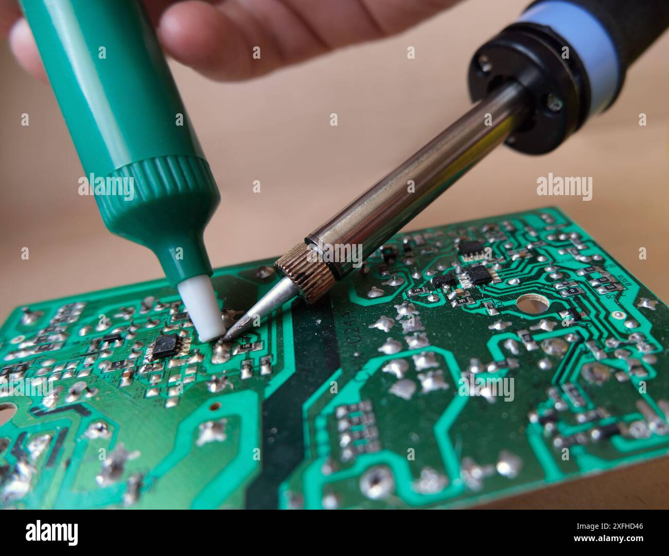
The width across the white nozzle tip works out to 0.6 cm.
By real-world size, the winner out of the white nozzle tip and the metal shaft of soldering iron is the metal shaft of soldering iron.
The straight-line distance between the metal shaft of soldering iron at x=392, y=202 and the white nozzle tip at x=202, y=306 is 4.1 cm.
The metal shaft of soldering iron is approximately 0.9 cm in width.
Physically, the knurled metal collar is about 1.0 cm in length.
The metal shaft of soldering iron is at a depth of 13.1 cm.
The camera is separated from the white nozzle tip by 12.7 cm.
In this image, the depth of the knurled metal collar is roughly 12.7 cm.
